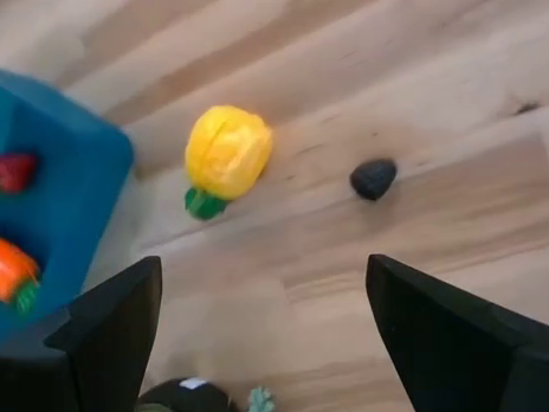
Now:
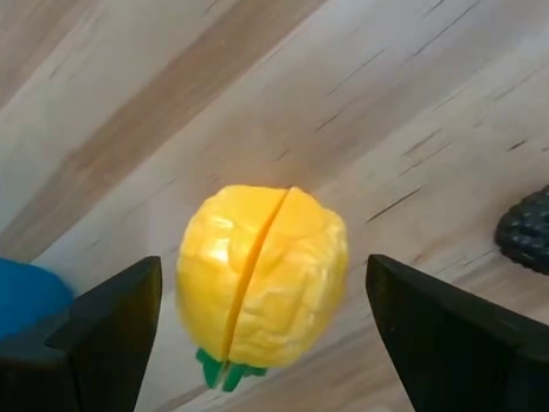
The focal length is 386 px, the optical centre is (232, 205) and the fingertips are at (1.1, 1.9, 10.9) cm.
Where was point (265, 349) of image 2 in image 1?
[215, 175]
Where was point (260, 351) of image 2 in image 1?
[213, 175]
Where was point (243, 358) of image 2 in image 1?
[204, 179]
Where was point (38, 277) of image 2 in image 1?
[122, 134]
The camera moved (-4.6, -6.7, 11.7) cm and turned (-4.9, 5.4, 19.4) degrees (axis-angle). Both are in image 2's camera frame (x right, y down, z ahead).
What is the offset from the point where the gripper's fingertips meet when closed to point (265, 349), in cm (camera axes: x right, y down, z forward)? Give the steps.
Same point in image 1: (215, 175)
Lens distortion: small
Corrected for the turn = (215, 175) rotated by (4.9, -5.4, -19.4) degrees = (164, 155)
Parallax in y = 155 − 349 = -194 px
Pixels from centre = 155 − 205 = -50 px
Depth = (focal length × move down − pixels from centre × move ahead) / parallax = (386 × (-6.7) − (-50) × 11.7) / (-194) = (-2586.2 − (-585)) / (-194) = -2001.2 / (-194) = 10.3 cm
Right of the camera = (x − centre x) × depth / focal length = (265 − 232) × 10.3 / 386 = 0.9 cm
Down from the camera = (y − centre y) × depth / focal length = (349 − 205) × 10.3 / 386 = 3.8 cm
From the fingertips = (right, down, depth) − fingertips = (0.9, 3.8, 10.3) − (1.1, 1.9, 10.9) = (-0.2, 1.9, -0.6) cm
Would closing now pinch that exact spot? maybe
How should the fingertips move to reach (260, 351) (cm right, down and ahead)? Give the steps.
Same point in image 1: (213, 175)
Lens distortion: small
Corrected for the turn = (213, 175) rotated by (4.9, -5.4, -19.4) degrees = (162, 156)
Parallax in y = 156 − 351 = -195 px
Pixels from centre = 156 − 205 = -49 px
Depth = (focal length × move down − pixels from centre × move ahead) / parallax = (386 × (-6.7) − (-49) × 11.7) / (-195) = (-2586.2 − (-573.3)) / (-195) = -2012.9 / (-195) = 10.3 cm
Right of the camera = (x − centre x) × depth / focal length = (260 − 232) × 10.3 / 386 = 0.7 cm
Down from the camera = (y − centre y) × depth / focal length = (351 − 205) × 10.3 / 386 = 3.9 cm
From the fingertips = (right, down, depth) − fingertips = (0.7, 3.9, 10.3) − (1.1, 1.9, 10.9) = (-0.4, 2.0, -0.6) cm
Would closing now pinch that exact spot? maybe
